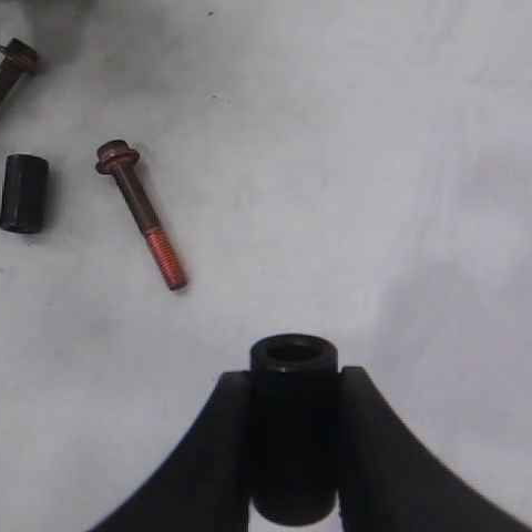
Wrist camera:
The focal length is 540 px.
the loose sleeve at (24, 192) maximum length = 4 centimetres
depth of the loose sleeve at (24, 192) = 24 centimetres
